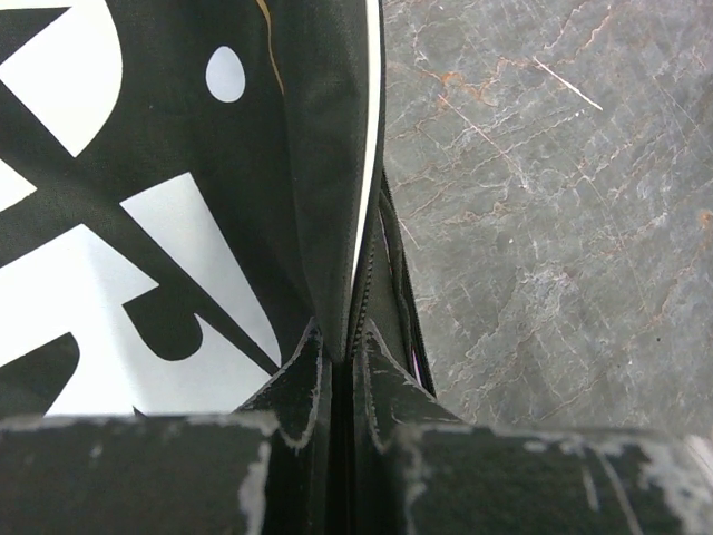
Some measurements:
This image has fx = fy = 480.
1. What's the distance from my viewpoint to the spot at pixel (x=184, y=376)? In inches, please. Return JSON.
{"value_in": 8.1}
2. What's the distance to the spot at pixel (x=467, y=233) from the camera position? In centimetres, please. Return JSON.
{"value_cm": 28.2}
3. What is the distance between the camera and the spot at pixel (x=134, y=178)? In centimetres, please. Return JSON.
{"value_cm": 20.4}
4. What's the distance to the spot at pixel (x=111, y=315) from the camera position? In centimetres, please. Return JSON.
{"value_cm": 19.6}
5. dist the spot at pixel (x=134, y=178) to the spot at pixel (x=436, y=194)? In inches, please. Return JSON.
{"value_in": 6.2}
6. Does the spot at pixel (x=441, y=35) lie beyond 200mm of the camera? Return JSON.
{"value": true}
